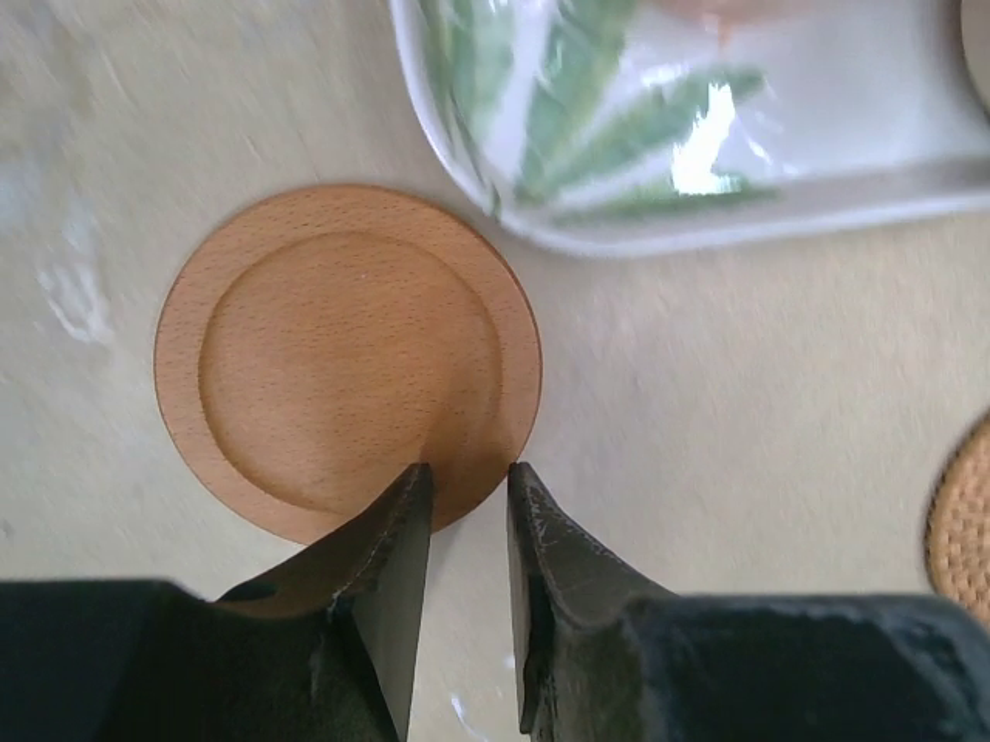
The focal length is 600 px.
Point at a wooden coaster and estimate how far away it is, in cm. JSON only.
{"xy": [348, 339], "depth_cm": 13.9}
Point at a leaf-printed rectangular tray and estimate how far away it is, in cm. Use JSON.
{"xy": [613, 130], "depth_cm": 14.1}
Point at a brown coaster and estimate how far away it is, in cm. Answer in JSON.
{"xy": [956, 540], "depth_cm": 19.1}
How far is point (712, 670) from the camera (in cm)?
3.1
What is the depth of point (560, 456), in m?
0.163
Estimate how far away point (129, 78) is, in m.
0.124
